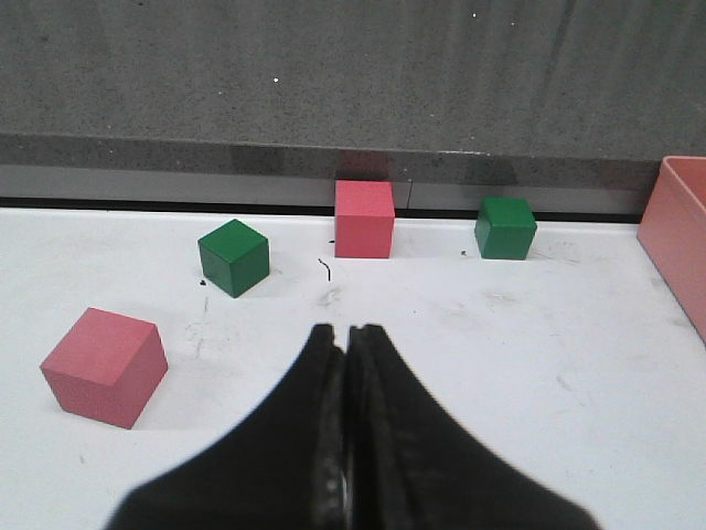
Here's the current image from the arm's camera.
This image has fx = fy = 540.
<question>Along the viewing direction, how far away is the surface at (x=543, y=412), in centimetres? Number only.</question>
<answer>45.5</answer>
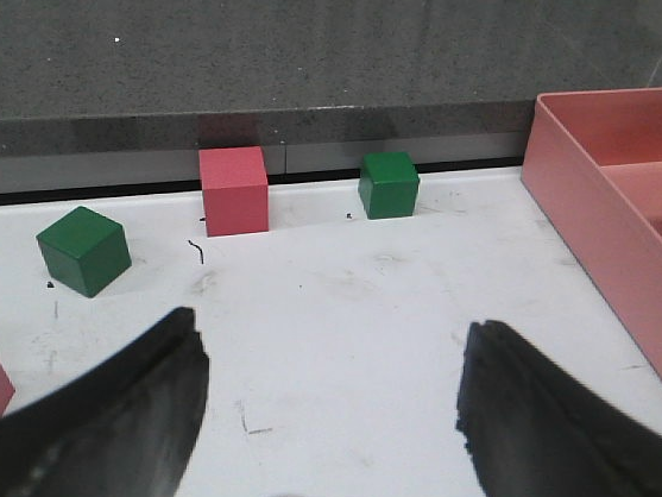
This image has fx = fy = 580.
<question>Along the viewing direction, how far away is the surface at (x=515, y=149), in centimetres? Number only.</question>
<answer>66.4</answer>
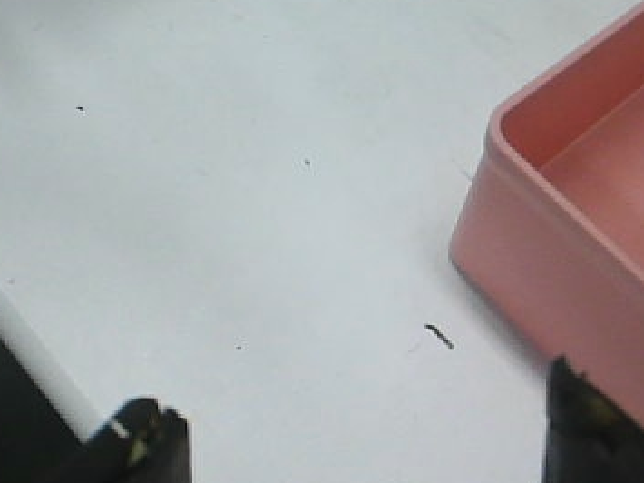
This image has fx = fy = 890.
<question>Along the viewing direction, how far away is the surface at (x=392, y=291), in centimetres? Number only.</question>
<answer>39.6</answer>
